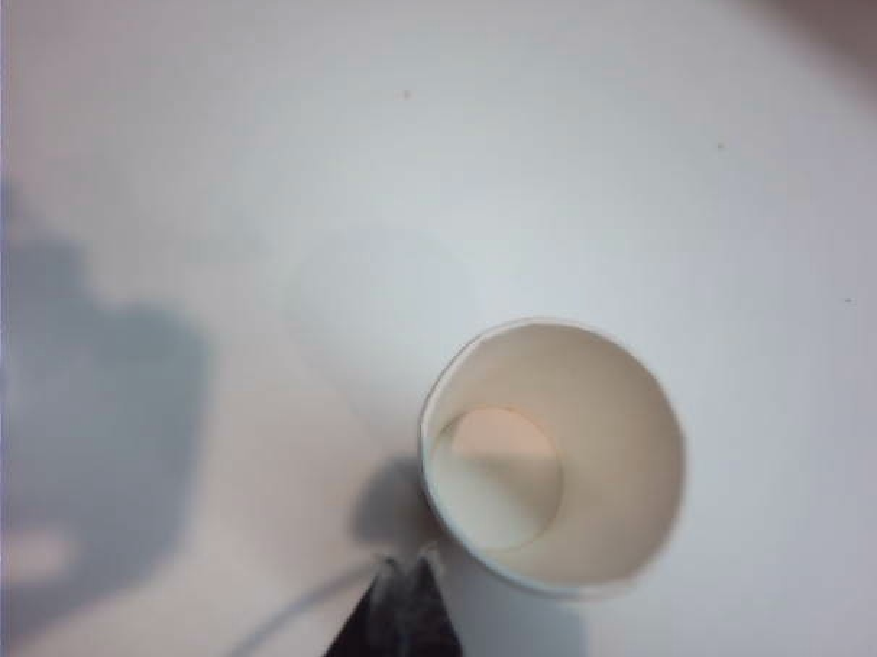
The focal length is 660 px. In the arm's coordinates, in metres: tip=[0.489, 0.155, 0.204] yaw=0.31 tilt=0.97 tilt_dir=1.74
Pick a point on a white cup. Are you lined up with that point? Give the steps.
White cup: at (552, 447)
Spot straight below the gripper: (359, 579)
Offset right in the image ≈ 0.073 m
Offset up in the image ≈ 0.050 m
Image right, in the arm's axes = (cos(yaw), sin(yaw)) = (cos(0.31), sin(0.31)) = (0.952, 0.305)
Image up, in the arm's axes = (-sin(yaw), cos(yaw)) = (-0.305, 0.952)
Move = offset right * image right + offset up * image up = 0.073 * (0.952, 0.305) + 0.050 * (-0.305, 0.952) = (0.054, 0.070) m
Goal = tip + move = (0.489, 0.155) + (0.054, 0.070) = (0.543, 0.225) m
Length of the move = sqrt(0.054^2 + 0.070^2) = 0.088 m
Lined up (within 0.02 m)? 0.088 >= 0.02, so no
